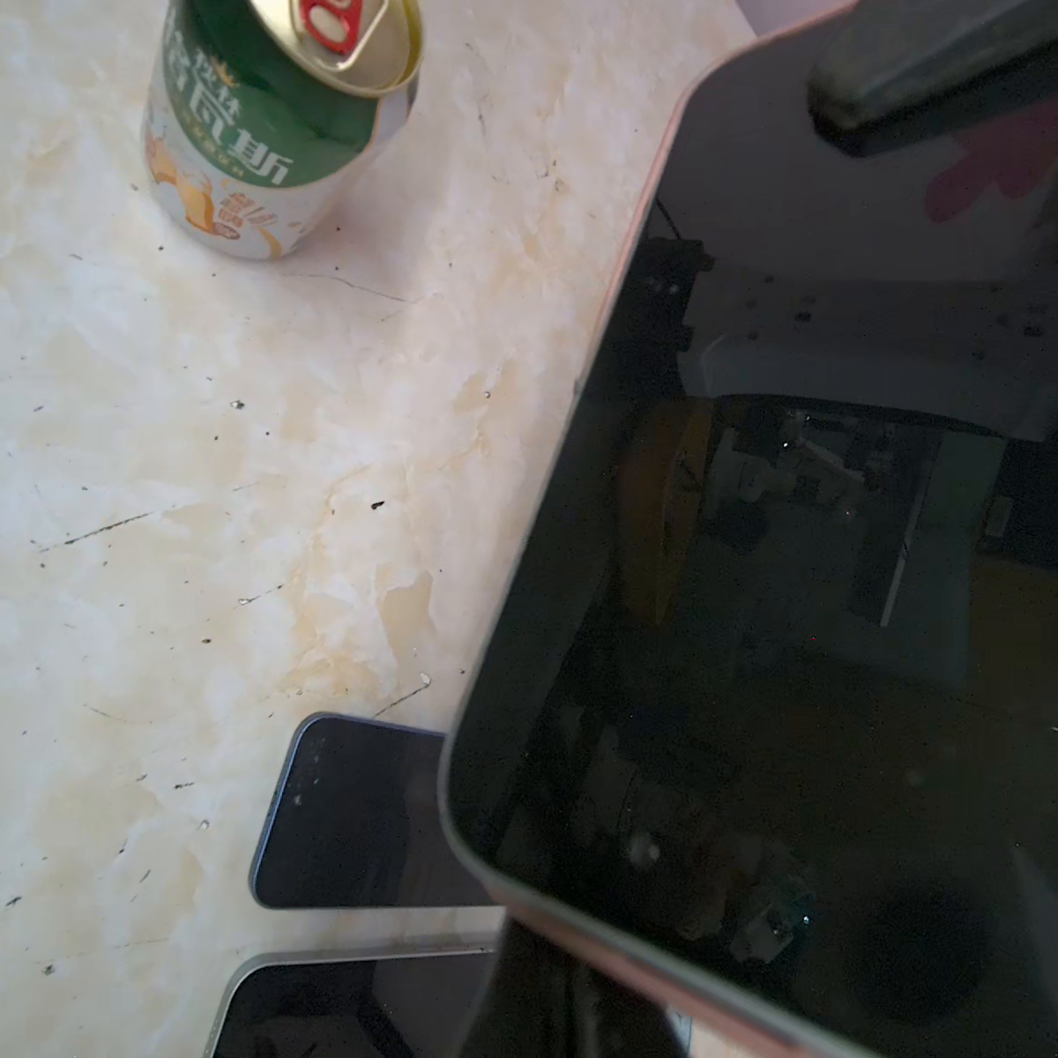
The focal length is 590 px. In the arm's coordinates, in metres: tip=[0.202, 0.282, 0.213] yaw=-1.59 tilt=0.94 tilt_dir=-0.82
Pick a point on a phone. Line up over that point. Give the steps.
Phone: pixel (352, 846)
Where the gripper would land: (224, 694)
Gap right in the picture: about 0.053 m
Gap up in the picture: about -0.065 m
Picture right, in the arm's axes = (cos(yaw), sin(yaw)) = (cos(-1.59), sin(-1.59)) = (-0.019, -1.000)
Picture up, in the arm's axes = (-sin(yaw), cos(yaw)) = (1.000, -0.019)
Move = gap right * picture right + gap up * picture up = 0.053 * (-0.019, -1.000) + (-0.065) * (1.000, -0.019) = (-0.066, -0.052) m
New position = tip + move = (0.202, 0.282) + (-0.066, -0.052) = (0.136, 0.230) m
Distance to move = sqrt((-0.066)^2 + (-0.052)^2) = 0.084 m
Lined up before moving (within 0.02 m)? 0.084 >= 0.02, so no
